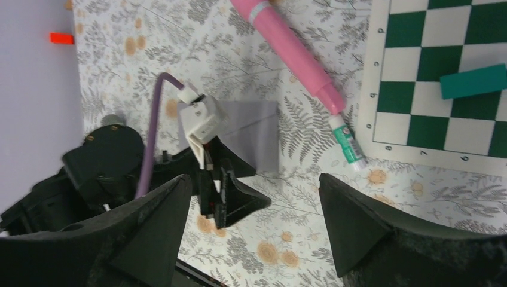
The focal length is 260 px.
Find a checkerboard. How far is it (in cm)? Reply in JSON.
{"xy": [435, 38], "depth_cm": 27.4}
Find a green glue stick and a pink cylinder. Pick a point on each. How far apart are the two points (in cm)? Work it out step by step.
Green glue stick: pixel (354, 156), depth ≈ 32.2 cm
Pink cylinder: pixel (314, 74), depth ≈ 32.2 cm
Difference across the image ≈ 11.5 cm
Depth difference = 32.2 - 32.2 = 0.0 cm
Straight-line distance = sqrt(difference across the image^2 + depth difference^2) = sqrt(11.5^2 + 0.0^2) = 11.5 cm
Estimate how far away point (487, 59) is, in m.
0.25
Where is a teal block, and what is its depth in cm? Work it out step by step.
Pixel: (481, 81)
Edges: (471, 70), (476, 94)
Size in pixels = sqrt((476 - 471)^2 + (94 - 70)^2) = 25 px
Real size ≈ 2.4 cm
Depth = focal length * real size / size in pixels = 260 * 2.4 / 25 = 25.0 cm
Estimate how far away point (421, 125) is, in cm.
29.3
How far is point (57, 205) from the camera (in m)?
0.26
